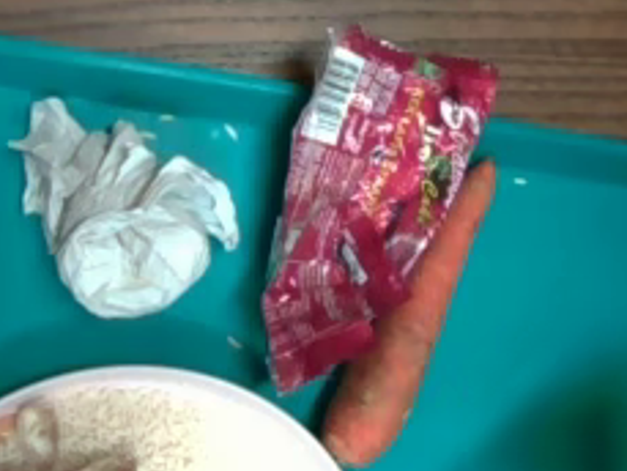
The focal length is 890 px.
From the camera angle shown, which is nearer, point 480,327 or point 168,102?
point 168,102

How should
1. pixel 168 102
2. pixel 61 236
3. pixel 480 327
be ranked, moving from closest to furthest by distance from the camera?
pixel 61 236 < pixel 168 102 < pixel 480 327

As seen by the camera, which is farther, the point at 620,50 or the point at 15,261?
the point at 620,50

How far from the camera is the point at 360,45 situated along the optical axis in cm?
31.4

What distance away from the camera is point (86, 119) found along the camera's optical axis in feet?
1.046

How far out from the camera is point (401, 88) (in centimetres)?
31.8

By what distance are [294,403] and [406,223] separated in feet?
0.266

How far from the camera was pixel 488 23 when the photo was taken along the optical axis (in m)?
0.369

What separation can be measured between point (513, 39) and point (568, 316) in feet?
0.386

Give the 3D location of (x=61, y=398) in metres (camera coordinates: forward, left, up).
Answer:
(0.308, 0.089, -0.057)

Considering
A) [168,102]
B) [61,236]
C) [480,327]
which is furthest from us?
[480,327]

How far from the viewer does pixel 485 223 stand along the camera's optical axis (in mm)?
366

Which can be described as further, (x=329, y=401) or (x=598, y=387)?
(x=598, y=387)

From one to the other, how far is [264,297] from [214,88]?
0.077 meters

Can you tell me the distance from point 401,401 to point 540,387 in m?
0.080

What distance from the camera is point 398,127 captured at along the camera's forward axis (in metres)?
0.322

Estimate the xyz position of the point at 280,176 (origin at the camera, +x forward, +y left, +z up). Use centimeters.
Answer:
(34.0, 1.3, 2.2)

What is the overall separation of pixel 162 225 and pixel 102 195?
22 mm

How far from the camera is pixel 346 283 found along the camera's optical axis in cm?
32.2

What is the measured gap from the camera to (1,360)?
0.312 m

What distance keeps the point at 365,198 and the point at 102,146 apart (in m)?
0.095

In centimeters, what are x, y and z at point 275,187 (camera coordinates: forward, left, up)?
(34.0, 1.5, 1.8)

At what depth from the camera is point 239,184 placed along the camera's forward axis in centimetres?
33.6
